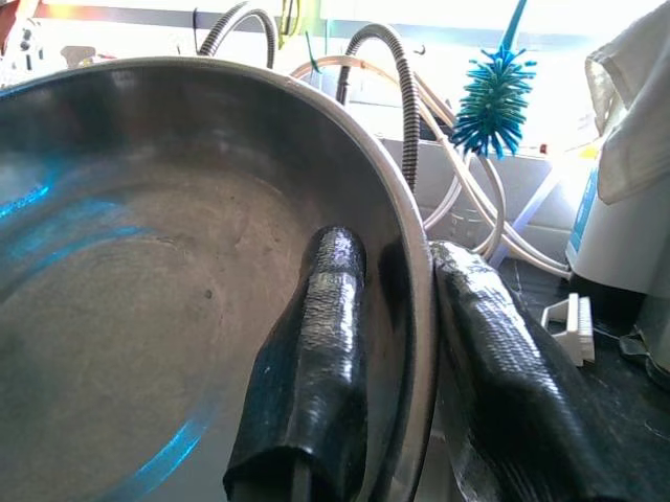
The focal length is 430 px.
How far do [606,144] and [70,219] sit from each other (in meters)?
0.376

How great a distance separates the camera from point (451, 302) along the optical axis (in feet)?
0.235

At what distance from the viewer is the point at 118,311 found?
0.475 ft

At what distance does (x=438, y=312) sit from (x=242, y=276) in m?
0.083

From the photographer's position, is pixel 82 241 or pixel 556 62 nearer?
pixel 82 241

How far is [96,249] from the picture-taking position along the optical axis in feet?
0.533

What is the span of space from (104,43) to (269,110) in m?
0.620

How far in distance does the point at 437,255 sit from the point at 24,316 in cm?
14.8

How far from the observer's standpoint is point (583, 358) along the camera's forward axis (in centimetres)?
28.9

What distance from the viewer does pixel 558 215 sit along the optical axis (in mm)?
463

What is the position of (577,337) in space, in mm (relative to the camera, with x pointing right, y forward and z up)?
(170, 287, -64)

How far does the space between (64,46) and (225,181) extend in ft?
2.007

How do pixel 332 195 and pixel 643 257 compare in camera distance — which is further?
pixel 643 257

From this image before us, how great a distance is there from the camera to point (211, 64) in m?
0.147

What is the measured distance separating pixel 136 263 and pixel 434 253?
11.8 centimetres

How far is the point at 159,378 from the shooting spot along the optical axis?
0.425ft

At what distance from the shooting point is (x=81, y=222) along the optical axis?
6.60 inches

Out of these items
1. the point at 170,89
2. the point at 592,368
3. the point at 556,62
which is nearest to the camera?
the point at 170,89

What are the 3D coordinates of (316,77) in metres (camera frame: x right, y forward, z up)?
(-0.020, 0.499, 0.201)

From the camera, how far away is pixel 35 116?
0.159 m

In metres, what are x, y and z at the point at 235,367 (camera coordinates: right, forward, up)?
(-0.030, 0.127, -0.037)

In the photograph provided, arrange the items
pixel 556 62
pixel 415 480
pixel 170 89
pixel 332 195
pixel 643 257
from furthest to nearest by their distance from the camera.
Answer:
pixel 556 62 > pixel 643 257 > pixel 170 89 > pixel 332 195 > pixel 415 480
